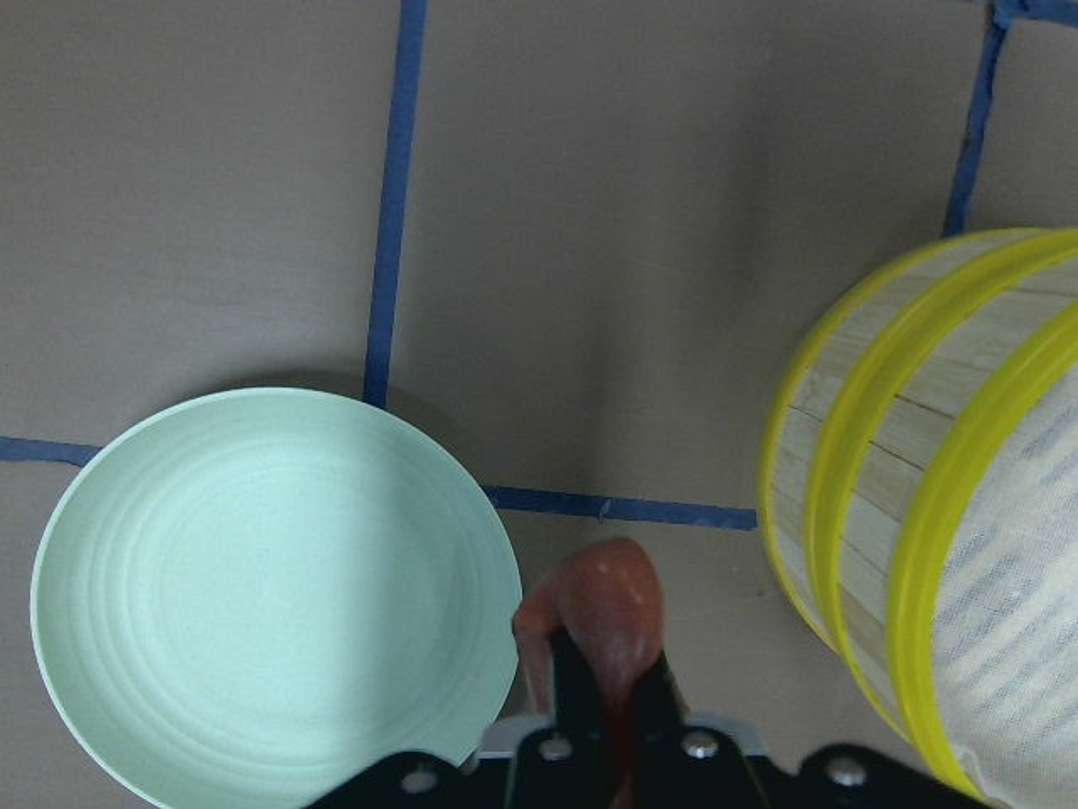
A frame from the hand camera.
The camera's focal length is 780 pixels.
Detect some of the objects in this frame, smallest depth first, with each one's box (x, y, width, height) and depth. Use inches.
- yellow rimmed mesh basket: [760, 229, 318, 580]; 9.6 in
- light green plate: [30, 388, 490, 421]; 13.5 in

